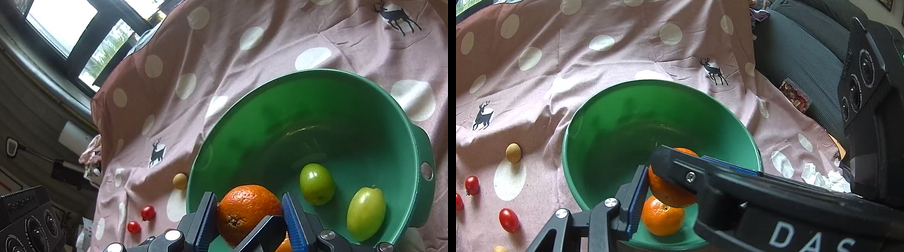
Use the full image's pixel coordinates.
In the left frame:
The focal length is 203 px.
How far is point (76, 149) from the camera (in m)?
0.936
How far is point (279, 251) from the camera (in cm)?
15.0
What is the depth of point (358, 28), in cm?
28.8
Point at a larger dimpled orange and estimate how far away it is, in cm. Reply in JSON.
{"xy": [240, 209], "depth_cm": 10.7}
